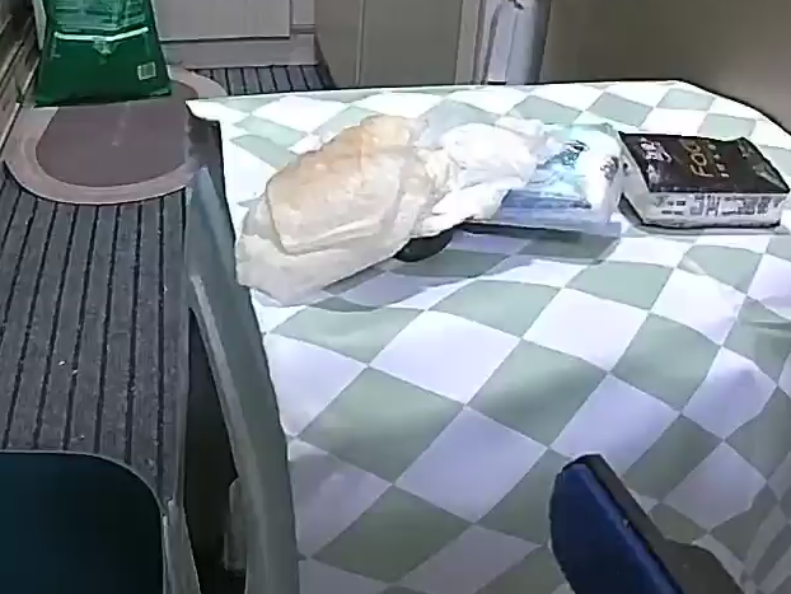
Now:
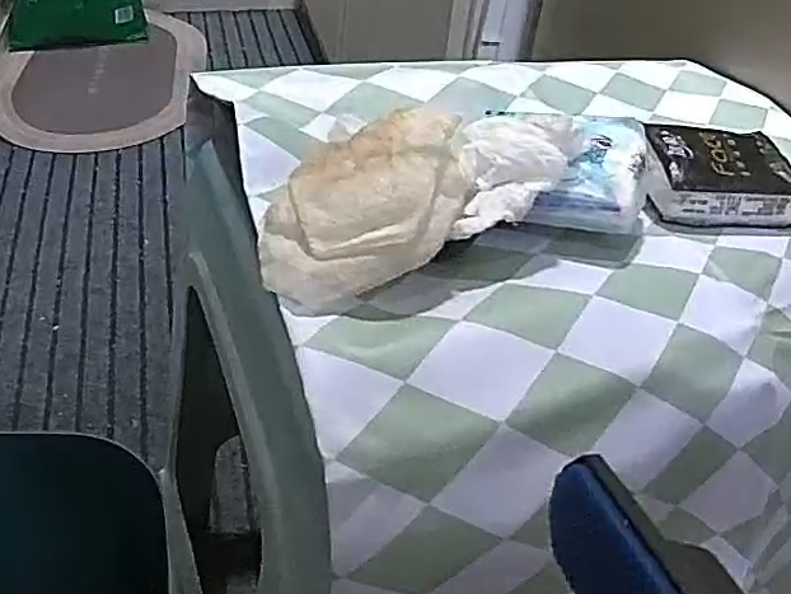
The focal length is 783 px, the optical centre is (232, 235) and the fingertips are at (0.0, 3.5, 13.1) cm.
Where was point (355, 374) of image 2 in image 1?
[321, 358]
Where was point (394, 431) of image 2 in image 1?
[357, 411]
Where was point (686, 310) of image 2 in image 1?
[659, 301]
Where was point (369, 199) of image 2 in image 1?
[338, 197]
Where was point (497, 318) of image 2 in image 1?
[465, 309]
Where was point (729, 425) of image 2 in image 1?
[708, 414]
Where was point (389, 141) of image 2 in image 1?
[359, 144]
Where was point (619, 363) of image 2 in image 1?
[589, 349]
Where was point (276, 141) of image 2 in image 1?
[260, 156]
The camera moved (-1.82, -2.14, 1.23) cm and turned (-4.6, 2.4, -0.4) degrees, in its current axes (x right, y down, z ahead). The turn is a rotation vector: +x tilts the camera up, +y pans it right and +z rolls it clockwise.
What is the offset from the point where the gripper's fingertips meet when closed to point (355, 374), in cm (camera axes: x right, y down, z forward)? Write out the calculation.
Same point in image 1: (321, 358)
Lens distortion: small
Corrected for the turn = (321, 358) rotated by (4.6, -2.4, 0.4) degrees = (287, 294)
Disparity in y = 294 - 374 = -80 px
Pixels from centre = 294 - 235 = 59 px
Depth = (focal length * move down - pixels from centre * move ahead) / disparity = (783 * (-2.14) - 59 * 1.23) / (-80) = (-1675.62 - 72.57) / (-80) = -1748.19 / (-80) = 21.9 cm
Right of the camera = (x - centre x) * depth / focal length = (355 - 232) * 21.9 / 783 = 3.4 cm
Down from the camera = (y - centre y) * depth / focal length = (374 - 235) * 21.9 / 783 = 3.9 cm
From the fingertips = (right, down, depth) - fingertips = (3.4, 3.9, 21.9) - (0.0, 3.5, 13.1) = (3.4, 0.4, 8.8) cm
Between the fingers? no
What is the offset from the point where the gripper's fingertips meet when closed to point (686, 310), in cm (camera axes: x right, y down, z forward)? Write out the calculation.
Same point in image 1: (659, 301)
Lens distortion: too large to triangulate
Depth ~ 23.1 cm
Right of the camera ~ 15.3 cm
Down from the camera ~ 2.5 cm
From the fingertips = (right, down, depth) - fingertips = (15.3, 2.5, 23.1) - (0.0, 3.5, 13.1) = (15.3, -1.0, 10.0) cm
Between the fingers? no
